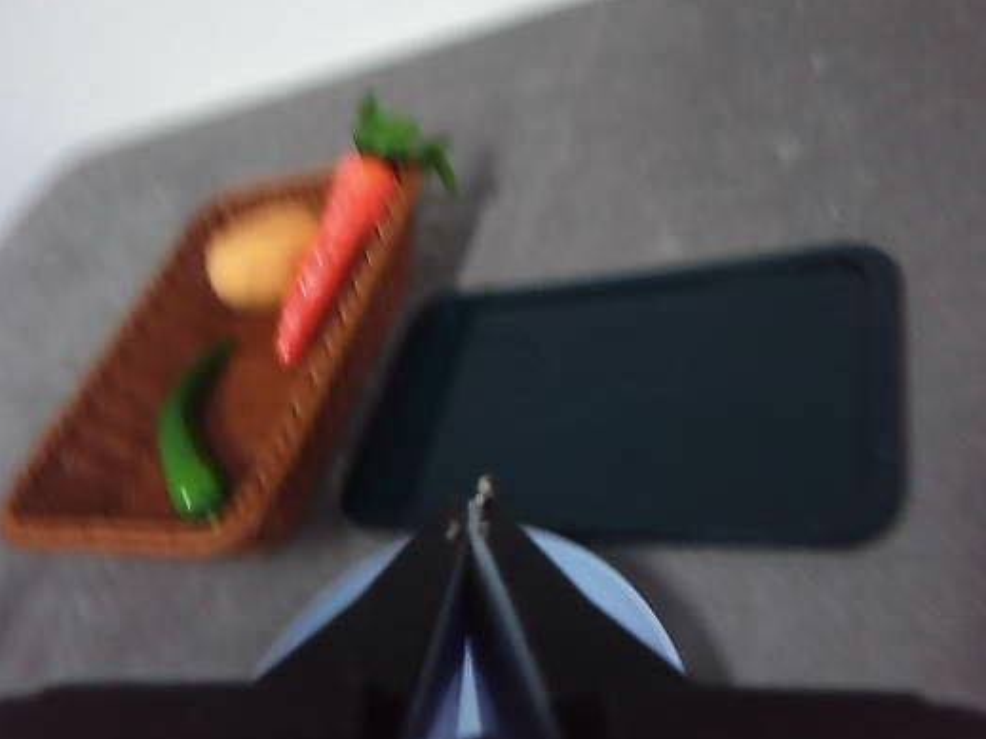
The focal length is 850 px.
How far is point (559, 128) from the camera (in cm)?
59.3
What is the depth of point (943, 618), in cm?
29.8
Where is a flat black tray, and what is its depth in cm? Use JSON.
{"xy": [654, 396], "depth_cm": 40.6}
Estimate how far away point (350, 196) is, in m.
0.512
